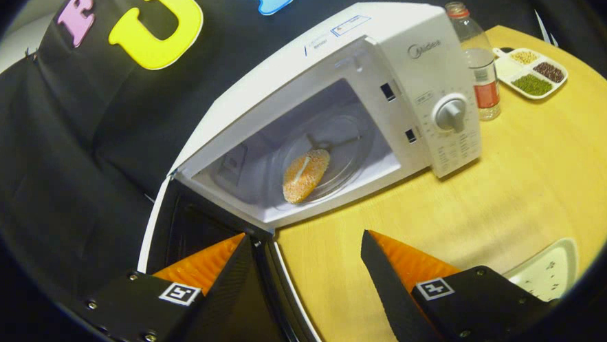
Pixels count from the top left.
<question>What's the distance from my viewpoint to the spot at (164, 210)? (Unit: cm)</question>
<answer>22.7 centimeters</answer>
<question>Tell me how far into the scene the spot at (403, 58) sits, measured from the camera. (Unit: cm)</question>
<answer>14.8 centimeters</answer>
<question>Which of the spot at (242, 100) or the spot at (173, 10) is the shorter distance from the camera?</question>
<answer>the spot at (242, 100)</answer>
